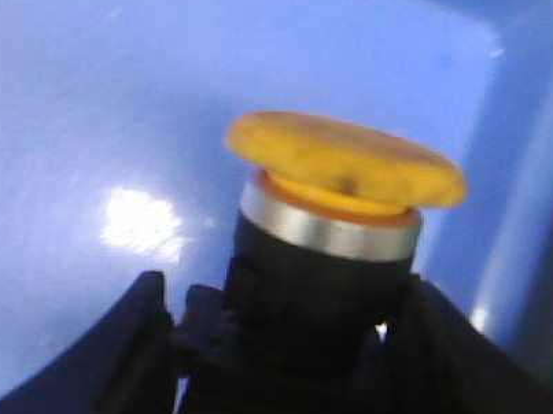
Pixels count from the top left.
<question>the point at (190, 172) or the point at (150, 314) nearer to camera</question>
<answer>The point at (150, 314).</answer>
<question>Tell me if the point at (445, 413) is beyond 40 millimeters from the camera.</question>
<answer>Yes.</answer>
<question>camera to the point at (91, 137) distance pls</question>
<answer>224 millimeters.</answer>
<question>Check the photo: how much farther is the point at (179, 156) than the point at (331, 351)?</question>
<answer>119 millimeters.</answer>
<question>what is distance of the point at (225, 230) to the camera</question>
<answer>227 millimeters.</answer>
